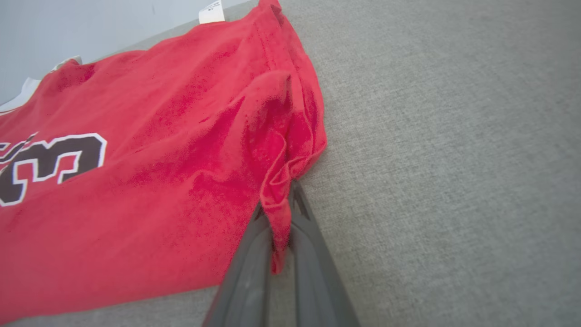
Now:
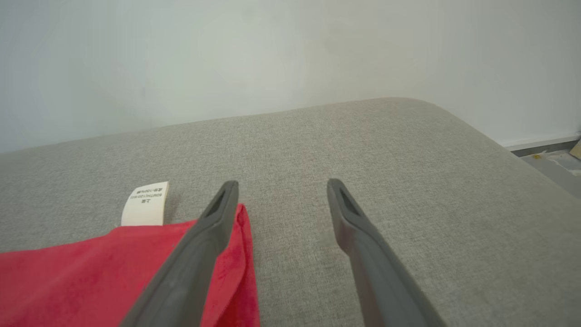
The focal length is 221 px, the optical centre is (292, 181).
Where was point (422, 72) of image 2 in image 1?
out of view
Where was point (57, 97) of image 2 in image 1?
[83, 31]
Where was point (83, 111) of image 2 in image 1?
[107, 40]
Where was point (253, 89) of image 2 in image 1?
out of view
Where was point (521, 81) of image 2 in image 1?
out of view
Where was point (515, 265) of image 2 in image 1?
[512, 38]
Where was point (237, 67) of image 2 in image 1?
out of view
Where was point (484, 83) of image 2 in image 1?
out of view
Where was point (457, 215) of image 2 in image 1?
[459, 14]
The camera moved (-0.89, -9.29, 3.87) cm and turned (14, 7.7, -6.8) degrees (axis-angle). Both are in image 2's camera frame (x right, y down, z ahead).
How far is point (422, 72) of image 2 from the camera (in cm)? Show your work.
Match in image 1: out of view, so can't triangulate
Estimated depth ≈ 47.7 cm
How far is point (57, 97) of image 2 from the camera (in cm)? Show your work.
Match in image 1: (83, 31)
Lens distortion: too large to triangulate
Estimated depth ≈ 38.1 cm
